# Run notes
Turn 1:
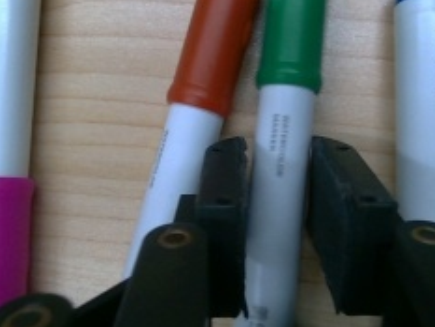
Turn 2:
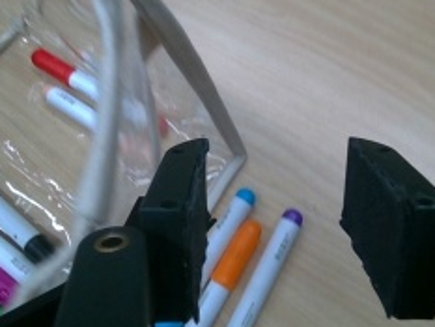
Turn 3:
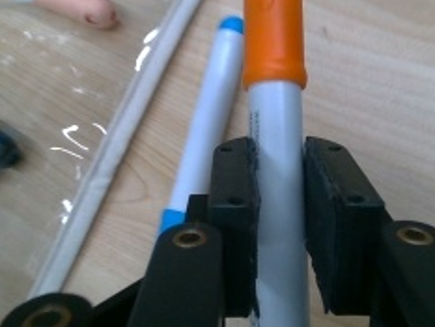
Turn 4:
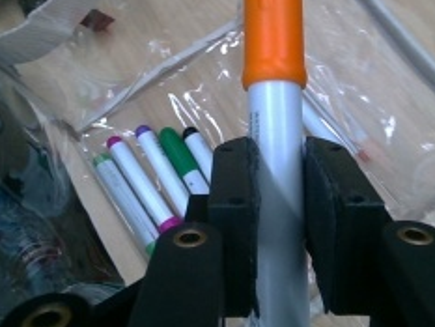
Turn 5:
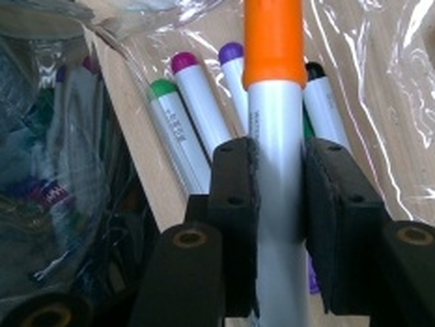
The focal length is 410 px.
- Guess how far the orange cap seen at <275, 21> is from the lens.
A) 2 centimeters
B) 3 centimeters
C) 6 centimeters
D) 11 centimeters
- D)
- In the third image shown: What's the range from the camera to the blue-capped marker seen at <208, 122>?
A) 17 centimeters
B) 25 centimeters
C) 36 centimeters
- A)
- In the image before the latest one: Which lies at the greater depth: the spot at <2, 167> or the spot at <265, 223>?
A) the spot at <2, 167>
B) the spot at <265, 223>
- A)
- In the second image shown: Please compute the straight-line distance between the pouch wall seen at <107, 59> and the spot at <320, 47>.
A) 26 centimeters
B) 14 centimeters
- A)
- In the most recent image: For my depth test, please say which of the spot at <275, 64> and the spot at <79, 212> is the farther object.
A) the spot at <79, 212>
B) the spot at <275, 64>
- A)
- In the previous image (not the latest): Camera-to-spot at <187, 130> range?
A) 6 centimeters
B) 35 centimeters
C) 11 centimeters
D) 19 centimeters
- B)
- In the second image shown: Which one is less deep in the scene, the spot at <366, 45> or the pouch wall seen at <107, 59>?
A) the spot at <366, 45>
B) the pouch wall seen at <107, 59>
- B)
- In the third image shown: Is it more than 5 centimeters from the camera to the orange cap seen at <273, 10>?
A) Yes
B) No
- A)
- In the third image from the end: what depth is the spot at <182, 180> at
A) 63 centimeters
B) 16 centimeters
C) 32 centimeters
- B)
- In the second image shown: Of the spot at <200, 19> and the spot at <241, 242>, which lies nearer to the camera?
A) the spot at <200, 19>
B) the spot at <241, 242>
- B)
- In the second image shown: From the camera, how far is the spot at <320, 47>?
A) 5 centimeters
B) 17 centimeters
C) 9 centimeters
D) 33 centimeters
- D)
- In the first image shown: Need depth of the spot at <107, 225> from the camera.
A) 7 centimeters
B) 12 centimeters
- B)
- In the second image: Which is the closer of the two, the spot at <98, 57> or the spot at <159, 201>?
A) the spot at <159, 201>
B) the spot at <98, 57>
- A)
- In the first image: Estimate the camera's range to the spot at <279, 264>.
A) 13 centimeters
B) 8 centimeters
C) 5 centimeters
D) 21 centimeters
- B)
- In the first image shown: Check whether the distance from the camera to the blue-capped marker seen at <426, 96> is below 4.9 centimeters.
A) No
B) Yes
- A)
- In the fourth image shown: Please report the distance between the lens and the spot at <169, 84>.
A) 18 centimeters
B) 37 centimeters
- B)
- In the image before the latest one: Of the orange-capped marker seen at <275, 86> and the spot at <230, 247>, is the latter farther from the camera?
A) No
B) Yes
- A)
